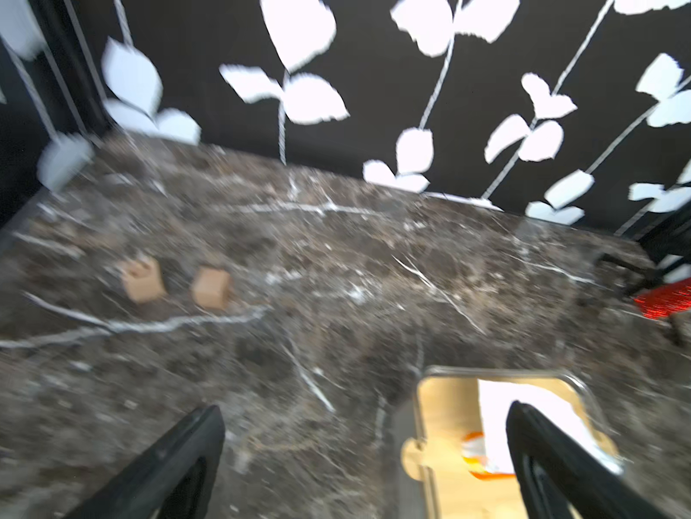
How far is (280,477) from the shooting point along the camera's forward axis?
0.882 feet

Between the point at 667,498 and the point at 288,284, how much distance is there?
51.8 cm

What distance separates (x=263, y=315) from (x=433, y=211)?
1.196 feet

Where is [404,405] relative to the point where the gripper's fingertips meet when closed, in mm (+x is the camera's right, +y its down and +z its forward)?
(61, 105, 232)

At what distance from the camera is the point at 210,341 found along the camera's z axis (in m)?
0.325

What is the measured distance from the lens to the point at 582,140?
51.9 centimetres

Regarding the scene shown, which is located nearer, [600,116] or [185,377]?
[185,377]

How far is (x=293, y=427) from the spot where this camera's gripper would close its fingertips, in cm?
23.1

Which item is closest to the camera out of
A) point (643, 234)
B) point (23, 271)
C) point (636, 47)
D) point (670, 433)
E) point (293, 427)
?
point (293, 427)

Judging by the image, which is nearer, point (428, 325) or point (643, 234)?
point (428, 325)

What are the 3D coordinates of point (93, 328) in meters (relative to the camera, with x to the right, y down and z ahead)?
(-0.250, 0.064, 0.308)

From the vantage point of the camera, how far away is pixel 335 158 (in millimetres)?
558

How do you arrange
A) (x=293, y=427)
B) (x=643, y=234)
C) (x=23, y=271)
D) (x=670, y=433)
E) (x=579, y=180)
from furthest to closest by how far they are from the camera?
1. (x=643, y=234)
2. (x=579, y=180)
3. (x=670, y=433)
4. (x=23, y=271)
5. (x=293, y=427)

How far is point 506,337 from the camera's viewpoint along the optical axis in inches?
16.34

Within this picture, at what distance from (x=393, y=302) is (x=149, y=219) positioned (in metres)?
0.341

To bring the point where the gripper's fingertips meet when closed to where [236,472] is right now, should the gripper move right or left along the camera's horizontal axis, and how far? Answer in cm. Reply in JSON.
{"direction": "left", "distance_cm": 10.0}

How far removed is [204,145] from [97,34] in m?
0.177

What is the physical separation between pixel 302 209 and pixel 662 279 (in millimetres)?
613

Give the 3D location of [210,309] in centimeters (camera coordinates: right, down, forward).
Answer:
(-15.2, 5.3, 34.5)

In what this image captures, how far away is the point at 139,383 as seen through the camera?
0.948ft

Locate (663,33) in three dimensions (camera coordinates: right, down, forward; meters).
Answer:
(0.474, -0.315, 0.394)

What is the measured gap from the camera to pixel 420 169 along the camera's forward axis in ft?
1.883

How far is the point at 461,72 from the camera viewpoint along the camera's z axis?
445mm

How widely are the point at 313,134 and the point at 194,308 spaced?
33.9 cm

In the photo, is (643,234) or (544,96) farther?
(643,234)

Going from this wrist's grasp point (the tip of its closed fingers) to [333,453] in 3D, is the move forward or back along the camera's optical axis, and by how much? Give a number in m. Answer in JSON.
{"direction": "forward", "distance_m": 0.192}

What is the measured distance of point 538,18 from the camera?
390 mm
